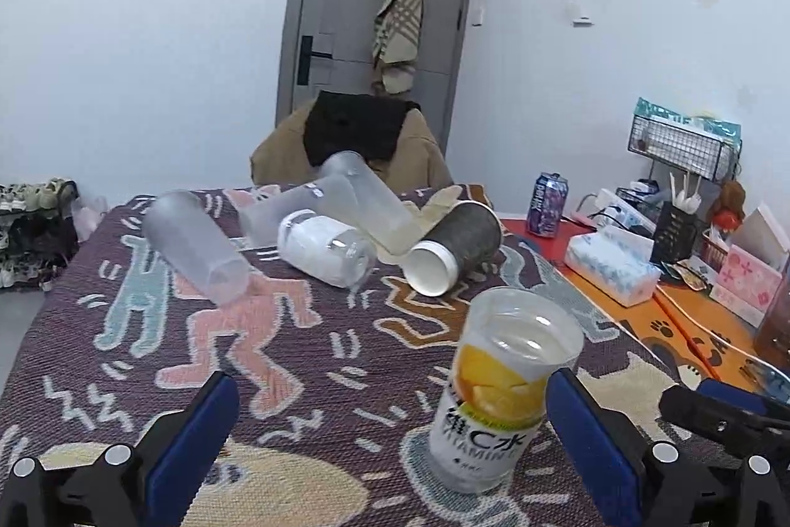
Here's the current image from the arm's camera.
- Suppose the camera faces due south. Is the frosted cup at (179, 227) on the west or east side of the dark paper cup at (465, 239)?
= east
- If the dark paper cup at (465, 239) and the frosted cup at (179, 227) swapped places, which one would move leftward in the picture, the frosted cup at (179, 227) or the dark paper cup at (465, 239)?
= the dark paper cup
